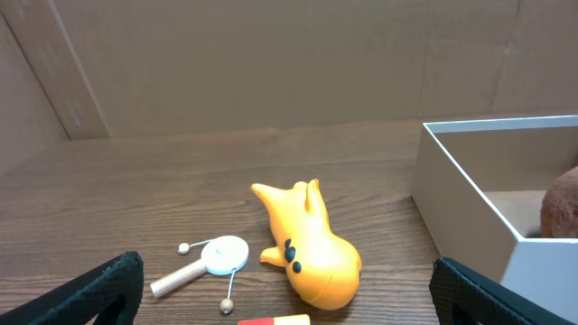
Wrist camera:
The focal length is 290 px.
What's the sideways correction so the jaws line up with the yellow toy @ x=318, y=256 (inches)? Positive means right.
0.9

Would lining up on the rattle @ x=226, y=251 mean heading right?
No

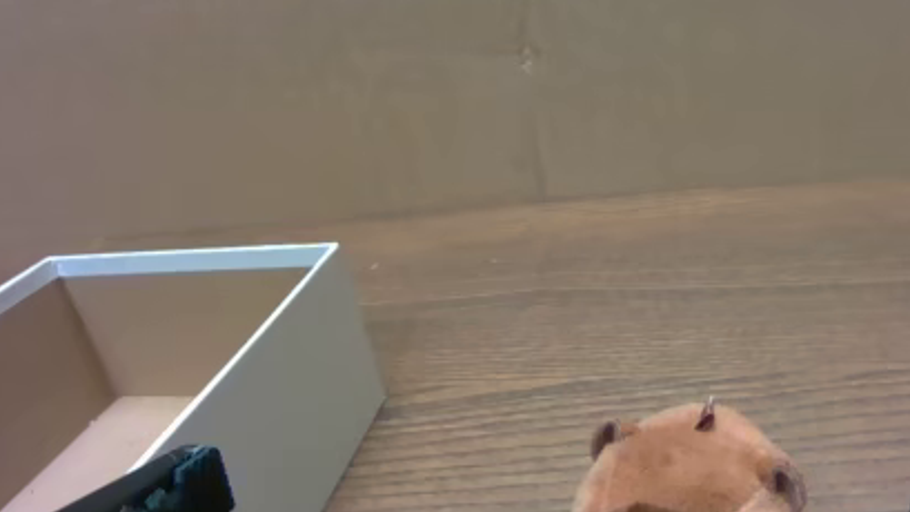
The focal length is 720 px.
What's the sideways correction so the jaws line up with the box @ x=139, y=352 (inches)? Positive means right.
-10.2

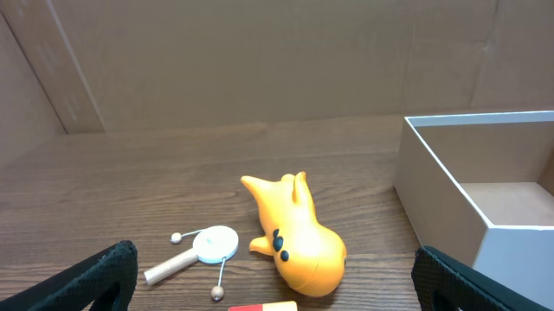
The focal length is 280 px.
What's the sideways correction so the jaws line up with the yellow toy @ x=306, y=249 (inches)? Positive means right.
1.0

